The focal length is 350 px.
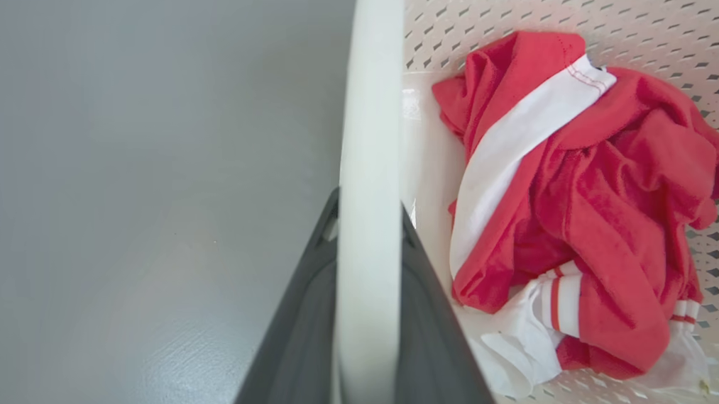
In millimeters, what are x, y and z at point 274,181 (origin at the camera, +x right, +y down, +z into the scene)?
(-52, -13, 211)

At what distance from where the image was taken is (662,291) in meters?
0.173

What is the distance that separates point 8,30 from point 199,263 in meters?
0.163

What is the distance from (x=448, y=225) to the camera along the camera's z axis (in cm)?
20.1

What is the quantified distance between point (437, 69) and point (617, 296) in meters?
0.142

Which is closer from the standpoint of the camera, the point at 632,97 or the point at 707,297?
the point at 632,97

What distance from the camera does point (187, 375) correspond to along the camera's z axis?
204 millimetres

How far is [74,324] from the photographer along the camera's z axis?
186 millimetres

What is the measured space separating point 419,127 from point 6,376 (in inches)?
10.47

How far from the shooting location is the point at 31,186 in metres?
0.176

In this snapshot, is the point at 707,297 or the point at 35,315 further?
the point at 707,297

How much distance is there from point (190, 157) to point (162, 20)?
0.263ft

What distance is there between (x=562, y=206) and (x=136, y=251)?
0.733ft

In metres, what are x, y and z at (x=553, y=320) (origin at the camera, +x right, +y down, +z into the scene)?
(0.098, 0.060, 0.179)

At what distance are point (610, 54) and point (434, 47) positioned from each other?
0.346 feet

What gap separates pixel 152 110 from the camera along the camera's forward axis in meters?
0.190

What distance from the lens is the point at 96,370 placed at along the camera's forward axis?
0.626ft

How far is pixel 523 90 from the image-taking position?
169 millimetres

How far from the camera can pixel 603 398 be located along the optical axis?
188mm

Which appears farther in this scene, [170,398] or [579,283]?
[170,398]

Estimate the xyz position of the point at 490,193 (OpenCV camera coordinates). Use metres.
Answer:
(0.064, -0.004, 0.170)
